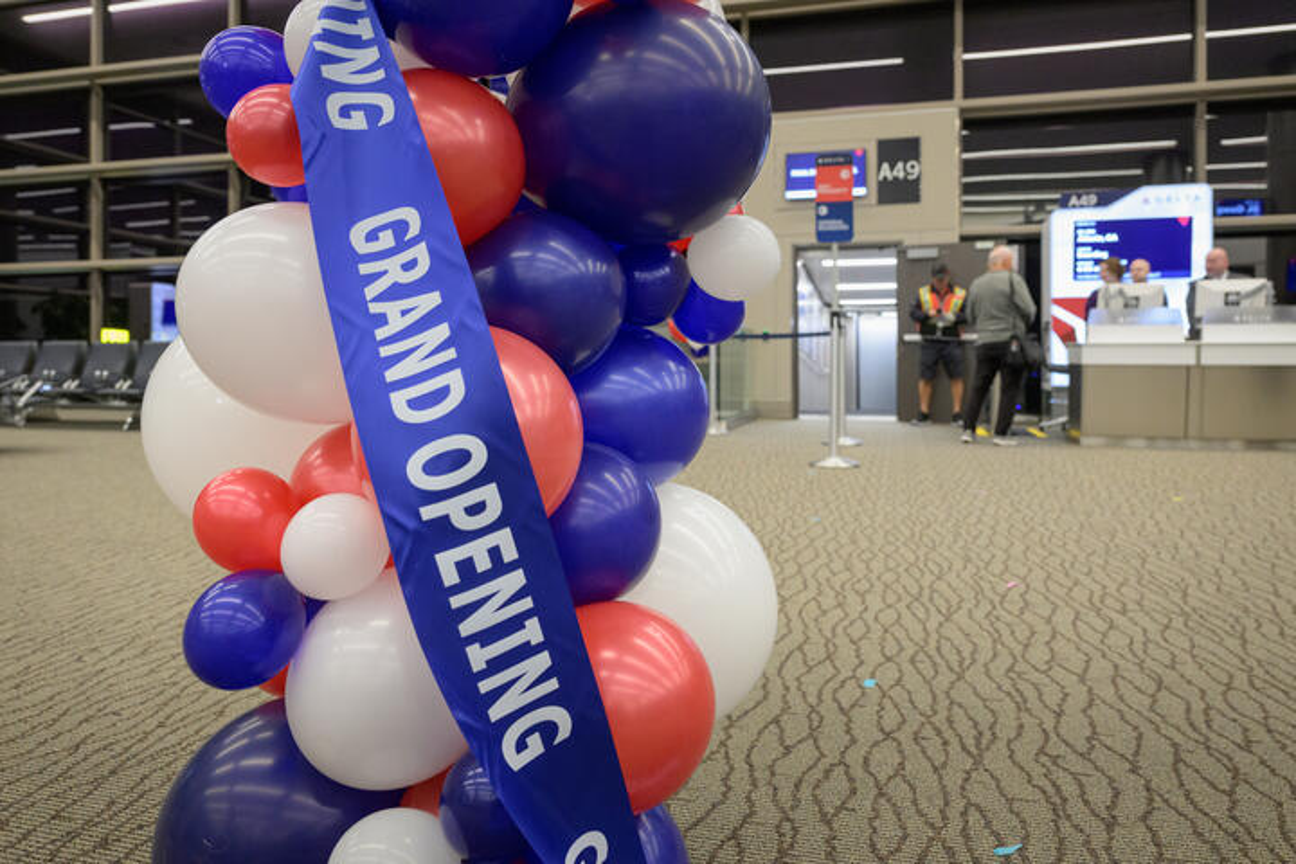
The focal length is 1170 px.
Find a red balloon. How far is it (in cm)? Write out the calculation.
Location: (650, 695)
Opposite edges: (623, 602), (674, 792)
Size in the image = √((674 − 623)² + (792 − 602)²) = 197 px
True size ≈ 24.4 cm
Distance = focal length × true size / size in the image = 1170 × 24.4 / 197 = 144.9 cm
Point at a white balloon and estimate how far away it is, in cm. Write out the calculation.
Location: (713, 589)
Opposite edges: (675, 483), (747, 692)
Size in the image = √((747 − 675)² + (692 − 483)²) = 221 px
True size ≈ 30.9 cm
Distance = focal length × true size / size in the image = 1170 × 30.9 / 221 = 163.6 cm
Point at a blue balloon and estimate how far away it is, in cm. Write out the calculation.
Location: (551, 285)
Opposite edges: (492, 231), (611, 341)
Size in the image = √((611 − 492)² + (341 − 231)²) = 162 px
True size ≈ 20.3 cm
Distance = focal length × true size / size in the image = 1170 × 20.3 / 162 = 146.6 cm
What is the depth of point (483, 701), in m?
1.362
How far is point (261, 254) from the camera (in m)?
1.427
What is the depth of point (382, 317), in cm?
136.5
